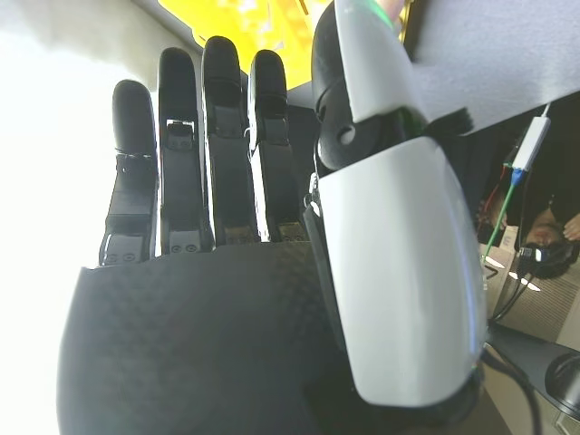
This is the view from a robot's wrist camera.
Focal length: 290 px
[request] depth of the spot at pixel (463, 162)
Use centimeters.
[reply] 85 centimeters.
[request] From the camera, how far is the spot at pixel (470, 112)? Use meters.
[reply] 0.49 meters.
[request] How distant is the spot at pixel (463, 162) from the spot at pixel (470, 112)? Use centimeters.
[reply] 41 centimeters.
